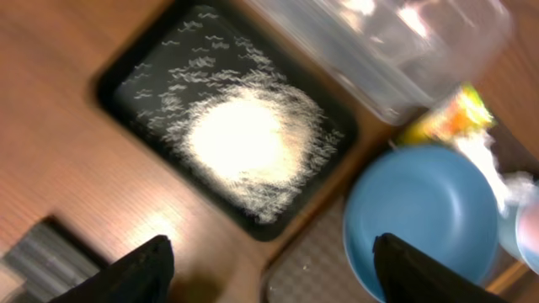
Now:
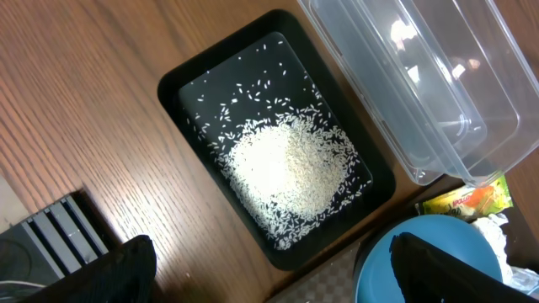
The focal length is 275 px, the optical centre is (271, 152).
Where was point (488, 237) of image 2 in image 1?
[474, 160]
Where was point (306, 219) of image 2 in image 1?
[280, 186]
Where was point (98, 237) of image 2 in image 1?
[82, 257]
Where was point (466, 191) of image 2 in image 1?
[441, 114]
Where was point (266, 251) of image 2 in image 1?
[249, 228]
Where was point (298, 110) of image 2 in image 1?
[242, 80]
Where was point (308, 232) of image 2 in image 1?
[288, 199]
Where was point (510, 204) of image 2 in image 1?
[492, 116]
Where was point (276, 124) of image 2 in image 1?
[223, 99]
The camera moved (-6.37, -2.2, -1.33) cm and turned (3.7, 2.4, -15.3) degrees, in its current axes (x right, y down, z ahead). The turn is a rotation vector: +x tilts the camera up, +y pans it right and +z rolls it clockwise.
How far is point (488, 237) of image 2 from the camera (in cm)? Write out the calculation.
In image 1: (474, 160)
Lens distortion: small
Without the rotation = (474, 160) rotated by (-3.7, -2.4, 15.3) degrees = (447, 228)
Disparity in x = 447 - 488 = -41 px
Pixels from centre = 447 - 271 = 176 px
Depth = (focal length * move right - pixels from centre * move ahead) / disparity = (275 * (-6.37) - 176 * (-1.33)) / (-41) = (-1751.75 - (-234.08)) / (-41) = -1517.67 / (-41) = 37.0 cm
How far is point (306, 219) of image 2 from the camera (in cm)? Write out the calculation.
In image 1: (280, 186)
Lens distortion: small
Without the rotation = (280, 186) rotated by (-3.7, -2.4, 15.3) degrees = (257, 204)
Disparity in x = 257 - 306 = -49 px
Pixels from centre = 257 - 271 = -14 px
Depth = (focal length * move right - pixels from centre * move ahead) / disparity = (275 * (-6.37) - (-14) * (-1.33)) / (-49) = (-1751.75 - 18.62) / (-49) = -1770.37 / (-49) = 36.1 cm
